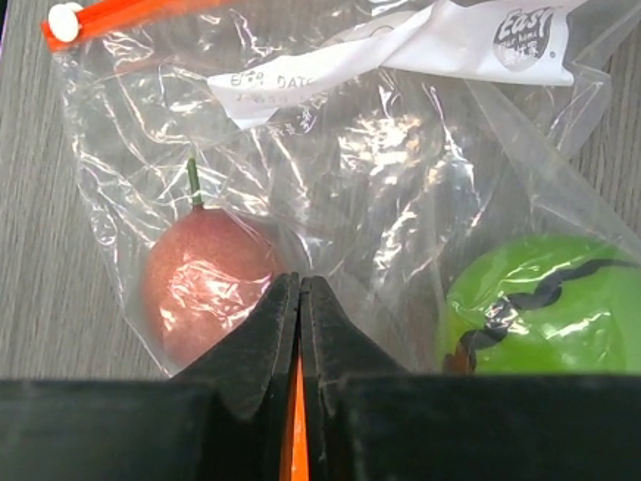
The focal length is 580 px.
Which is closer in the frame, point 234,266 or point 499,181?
point 234,266

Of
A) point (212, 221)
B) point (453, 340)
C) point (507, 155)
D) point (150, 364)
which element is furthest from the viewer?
point (150, 364)

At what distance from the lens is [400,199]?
9.94 inches

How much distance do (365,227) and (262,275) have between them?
61 mm

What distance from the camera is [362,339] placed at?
101 millimetres

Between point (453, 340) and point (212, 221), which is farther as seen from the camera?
point (212, 221)

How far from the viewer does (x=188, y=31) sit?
24.7 centimetres

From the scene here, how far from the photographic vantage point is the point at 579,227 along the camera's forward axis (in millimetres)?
249

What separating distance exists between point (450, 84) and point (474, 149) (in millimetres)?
29

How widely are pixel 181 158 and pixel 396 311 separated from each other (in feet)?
0.39

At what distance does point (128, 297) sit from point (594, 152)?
218 millimetres

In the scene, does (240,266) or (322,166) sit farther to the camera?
(322,166)

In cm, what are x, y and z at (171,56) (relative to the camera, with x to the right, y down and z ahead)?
(-6.7, -8.3, 25.5)

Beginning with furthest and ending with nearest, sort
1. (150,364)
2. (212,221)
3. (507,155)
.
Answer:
1. (150,364)
2. (507,155)
3. (212,221)

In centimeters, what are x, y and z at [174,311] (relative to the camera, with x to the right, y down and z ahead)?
(-5.4, 2.6, 21.2)

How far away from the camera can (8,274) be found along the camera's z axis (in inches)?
10.67

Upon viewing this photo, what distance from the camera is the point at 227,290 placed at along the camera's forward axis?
209mm

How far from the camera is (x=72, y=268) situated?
26.9cm

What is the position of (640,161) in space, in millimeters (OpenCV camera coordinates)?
(138, -34, 249)

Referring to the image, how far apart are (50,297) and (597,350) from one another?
0.758 feet

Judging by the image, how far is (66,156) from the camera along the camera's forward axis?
266 millimetres

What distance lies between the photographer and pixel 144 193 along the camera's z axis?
26.4 centimetres

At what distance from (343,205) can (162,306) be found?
0.09 metres
